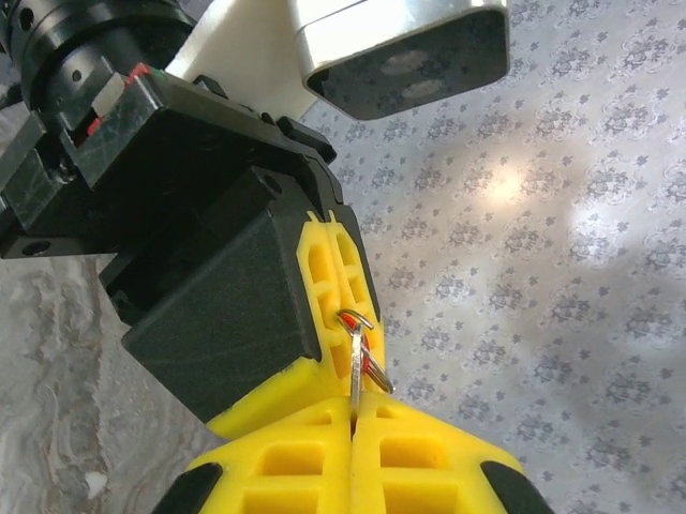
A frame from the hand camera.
Q1. Which is nearer to the camera, would you say: the point at 243,216 or the point at 586,156?
A1. point at 243,216

Q2. When you look at this picture and think about how far things are from the camera, which would you say is nearer, the point at 206,227 or the point at 55,199?
A2. point at 55,199

Q3. How do the point at 500,244 and the point at 607,341 compare, which is closer to the camera?
A3. point at 607,341

Q4. depth from camera for the point at 492,421
I need it in inches. Digits only.
A4. 24.1

